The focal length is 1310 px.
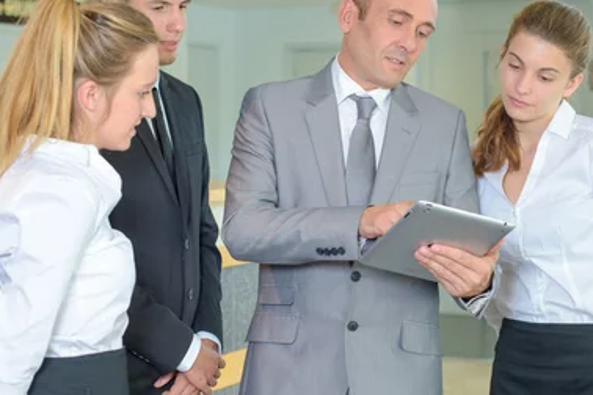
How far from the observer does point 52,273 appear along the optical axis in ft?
7.05

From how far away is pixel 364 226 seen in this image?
8.71 ft

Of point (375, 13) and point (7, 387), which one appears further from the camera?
point (375, 13)

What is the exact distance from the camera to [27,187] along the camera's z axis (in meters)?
2.18

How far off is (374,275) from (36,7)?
0.93 metres

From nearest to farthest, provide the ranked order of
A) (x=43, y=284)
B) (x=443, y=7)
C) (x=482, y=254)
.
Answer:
(x=43, y=284), (x=482, y=254), (x=443, y=7)

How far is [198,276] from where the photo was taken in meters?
3.10

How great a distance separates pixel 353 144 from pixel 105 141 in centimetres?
69

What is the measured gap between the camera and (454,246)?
264cm

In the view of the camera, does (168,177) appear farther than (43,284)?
Yes

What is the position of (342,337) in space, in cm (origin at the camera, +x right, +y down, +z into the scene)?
(10, 30, 281)

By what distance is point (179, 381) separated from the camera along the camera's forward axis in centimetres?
294

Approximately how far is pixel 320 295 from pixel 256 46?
11457 millimetres

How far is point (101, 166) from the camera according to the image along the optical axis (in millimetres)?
2295

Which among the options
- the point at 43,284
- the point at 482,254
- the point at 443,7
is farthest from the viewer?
the point at 443,7

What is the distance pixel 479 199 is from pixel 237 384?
6.57 ft

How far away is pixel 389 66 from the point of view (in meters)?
2.84

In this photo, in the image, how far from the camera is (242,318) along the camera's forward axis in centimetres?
485

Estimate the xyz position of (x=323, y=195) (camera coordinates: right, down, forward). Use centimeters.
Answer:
(6, -1, 285)

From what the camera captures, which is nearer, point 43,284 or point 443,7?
point 43,284

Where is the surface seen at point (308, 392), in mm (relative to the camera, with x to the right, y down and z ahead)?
(25, 421, 2808)

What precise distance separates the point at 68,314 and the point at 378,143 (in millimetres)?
932

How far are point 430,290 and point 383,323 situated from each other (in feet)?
0.48
